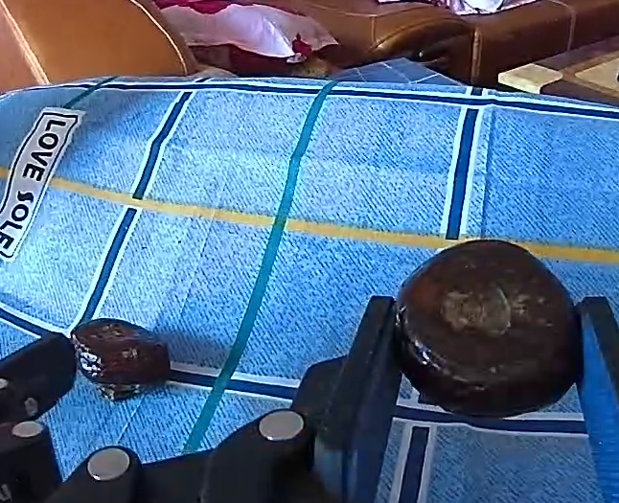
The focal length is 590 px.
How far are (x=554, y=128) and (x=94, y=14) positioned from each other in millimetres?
945

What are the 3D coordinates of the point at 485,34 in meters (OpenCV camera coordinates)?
(0.615, -0.783, 1.947)

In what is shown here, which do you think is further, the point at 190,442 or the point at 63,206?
the point at 63,206

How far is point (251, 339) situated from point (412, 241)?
0.081 meters

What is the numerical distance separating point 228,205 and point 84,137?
105 millimetres

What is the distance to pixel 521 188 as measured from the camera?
9.70 inches

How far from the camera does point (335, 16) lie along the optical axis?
5.977 feet

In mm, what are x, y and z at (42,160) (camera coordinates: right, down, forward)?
(-158, -45, 316)

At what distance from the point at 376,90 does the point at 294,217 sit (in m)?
0.081

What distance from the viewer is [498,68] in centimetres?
202.1

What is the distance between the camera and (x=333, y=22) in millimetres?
1812

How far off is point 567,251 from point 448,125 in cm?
8.3

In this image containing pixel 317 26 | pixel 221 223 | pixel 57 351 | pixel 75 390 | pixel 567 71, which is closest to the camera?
pixel 57 351

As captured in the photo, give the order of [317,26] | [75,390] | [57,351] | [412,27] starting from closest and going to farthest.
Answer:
[57,351], [75,390], [317,26], [412,27]

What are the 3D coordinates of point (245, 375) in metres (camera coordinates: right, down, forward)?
(-0.026, 0.048, 0.228)

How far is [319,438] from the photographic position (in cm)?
8.3

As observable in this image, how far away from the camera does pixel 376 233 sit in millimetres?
257

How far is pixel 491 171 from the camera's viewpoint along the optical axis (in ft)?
0.833

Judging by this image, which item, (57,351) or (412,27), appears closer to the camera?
(57,351)

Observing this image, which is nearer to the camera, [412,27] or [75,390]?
[75,390]

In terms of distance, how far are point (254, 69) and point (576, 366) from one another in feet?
4.224

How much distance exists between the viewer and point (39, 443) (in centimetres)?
11.0

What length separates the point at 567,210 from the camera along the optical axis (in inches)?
9.32
